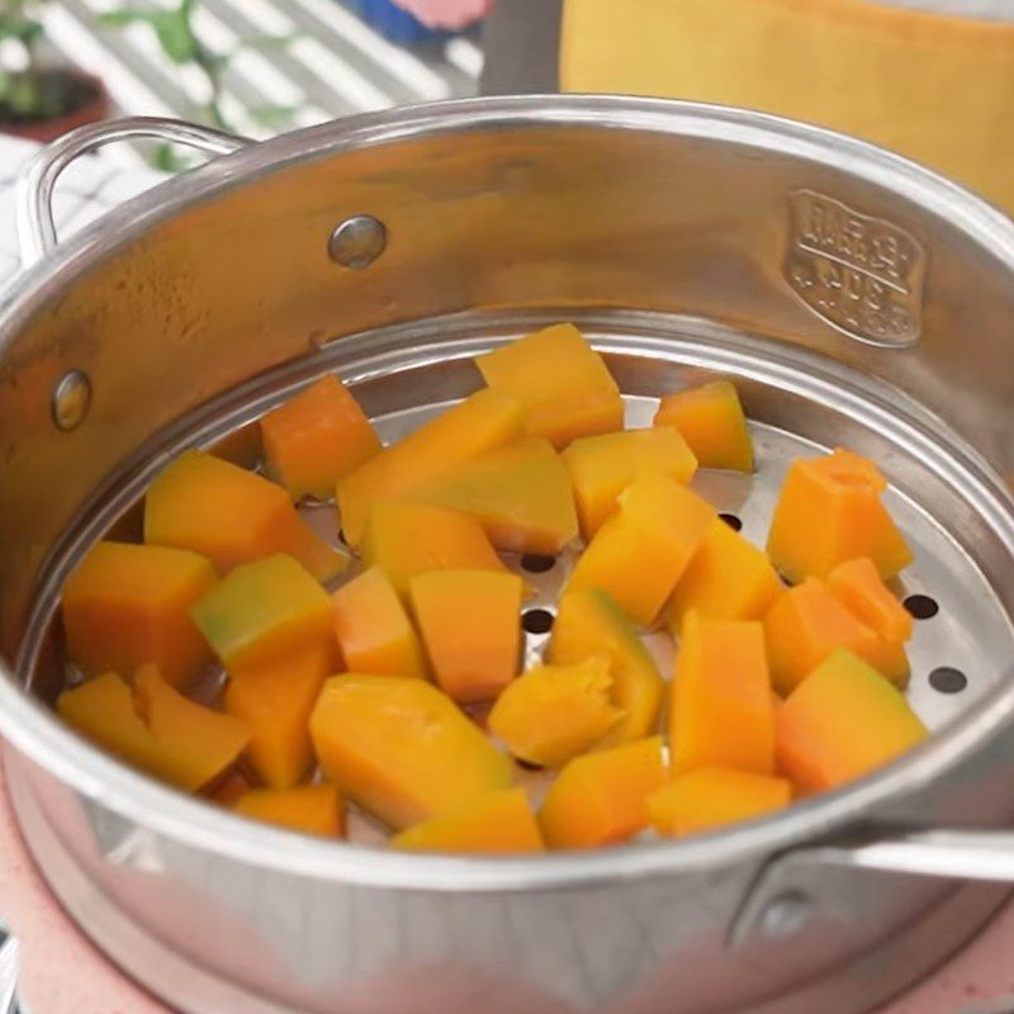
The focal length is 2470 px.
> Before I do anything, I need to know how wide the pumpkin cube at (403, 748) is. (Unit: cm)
2.8
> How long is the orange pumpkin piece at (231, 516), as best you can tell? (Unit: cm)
4.7
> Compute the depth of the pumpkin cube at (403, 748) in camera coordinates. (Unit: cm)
49.2
